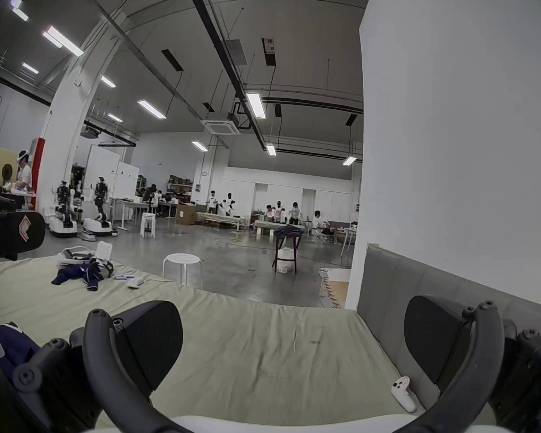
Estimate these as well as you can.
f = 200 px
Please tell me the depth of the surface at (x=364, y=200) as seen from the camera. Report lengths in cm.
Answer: 130.6 centimeters.
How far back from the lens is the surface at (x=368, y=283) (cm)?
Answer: 85.0 centimeters.
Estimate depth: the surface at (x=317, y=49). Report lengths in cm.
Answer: 387.6 centimeters.
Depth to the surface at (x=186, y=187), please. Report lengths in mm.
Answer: 8502 millimeters.
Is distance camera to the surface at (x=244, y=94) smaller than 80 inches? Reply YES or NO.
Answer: NO.
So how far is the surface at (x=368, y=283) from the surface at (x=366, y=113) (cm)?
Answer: 126.9 centimeters.
